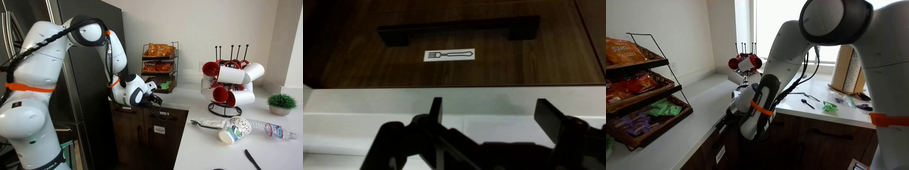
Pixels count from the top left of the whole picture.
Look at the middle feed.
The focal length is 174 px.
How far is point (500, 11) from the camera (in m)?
0.263
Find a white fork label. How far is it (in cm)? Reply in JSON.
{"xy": [449, 55], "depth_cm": 24.1}
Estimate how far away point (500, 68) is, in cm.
21.7
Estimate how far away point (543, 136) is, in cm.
18.9
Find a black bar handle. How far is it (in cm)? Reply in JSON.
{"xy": [459, 25], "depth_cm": 23.0}
